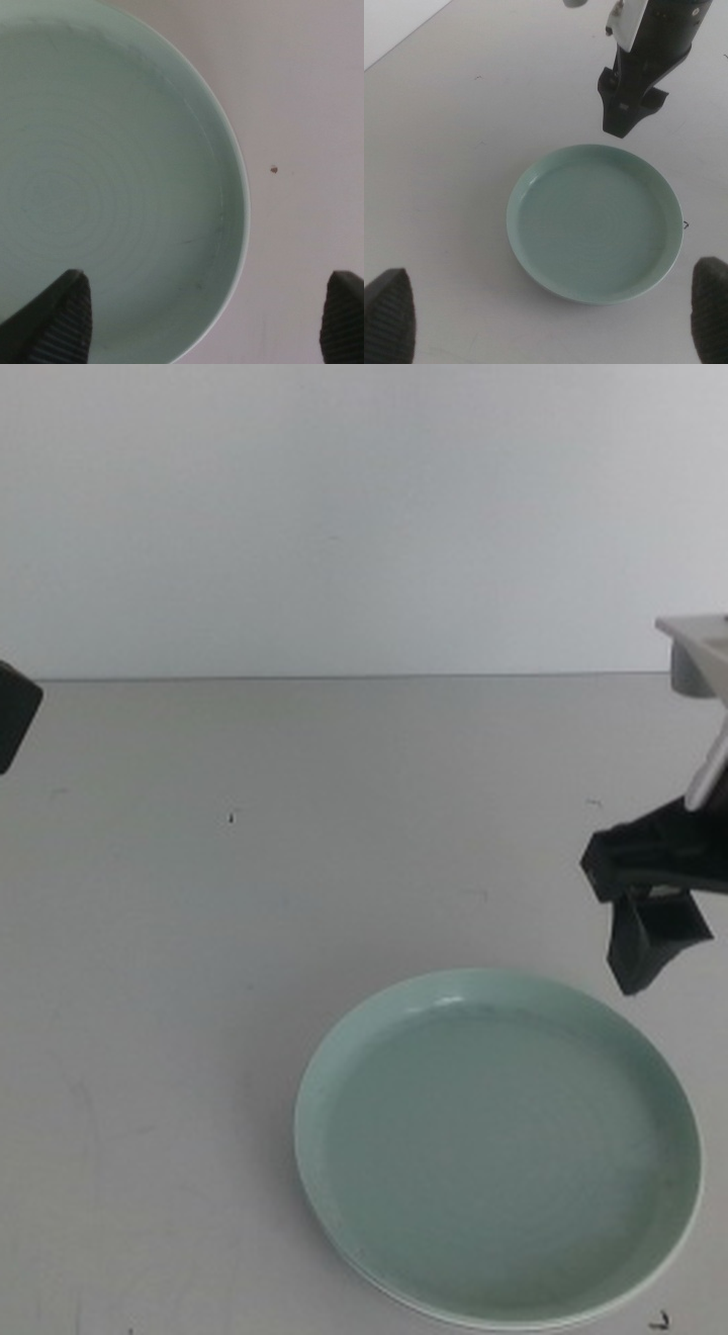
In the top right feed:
- Ignore everything else; how wide is the bowl located at (597, 223)? Measure in centimeters. Answer in a sentence.
- The bowl located at (597, 223) is approximately 18.6 cm in width.
- Depth of the bowl located at (597, 223) from the viewer? Measure in centimeters. Answer in a sentence.
- From the viewpoint of this photo, the bowl located at (597, 223) is 51.2 cm away.
